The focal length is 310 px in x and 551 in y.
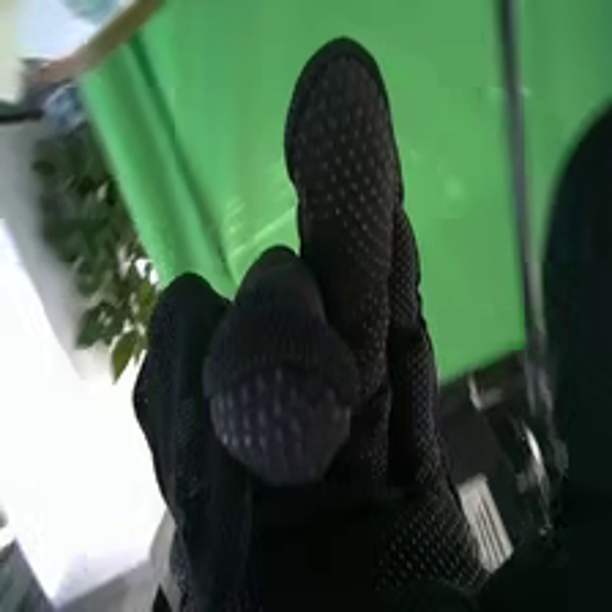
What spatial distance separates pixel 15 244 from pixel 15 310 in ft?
0.976

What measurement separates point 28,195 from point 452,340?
3.165 m

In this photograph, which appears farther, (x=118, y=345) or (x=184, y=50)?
(x=118, y=345)

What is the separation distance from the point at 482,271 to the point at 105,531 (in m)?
3.276

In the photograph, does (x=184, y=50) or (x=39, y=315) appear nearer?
(x=184, y=50)

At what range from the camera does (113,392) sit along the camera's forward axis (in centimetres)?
280.9

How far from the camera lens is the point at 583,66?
106.4 centimetres

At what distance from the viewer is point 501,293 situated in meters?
1.273

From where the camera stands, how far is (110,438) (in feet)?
8.950

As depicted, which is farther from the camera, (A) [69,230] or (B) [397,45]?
(A) [69,230]

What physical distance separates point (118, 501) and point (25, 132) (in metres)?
1.933

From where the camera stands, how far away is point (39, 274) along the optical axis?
8.035 ft

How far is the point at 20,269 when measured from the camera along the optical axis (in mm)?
2361

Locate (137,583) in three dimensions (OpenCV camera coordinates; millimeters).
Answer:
(-1644, 1512, 2940)

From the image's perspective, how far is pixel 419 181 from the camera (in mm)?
1168

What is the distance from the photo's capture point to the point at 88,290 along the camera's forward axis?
8.796 feet

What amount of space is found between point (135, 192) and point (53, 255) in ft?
6.308

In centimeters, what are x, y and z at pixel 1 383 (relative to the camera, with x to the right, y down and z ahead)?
(-251.2, 36.8, 250.5)

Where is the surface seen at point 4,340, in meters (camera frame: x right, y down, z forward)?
(-2.427, 0.163, 2.440)

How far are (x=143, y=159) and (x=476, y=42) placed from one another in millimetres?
1287

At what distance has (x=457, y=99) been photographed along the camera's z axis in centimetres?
111.3
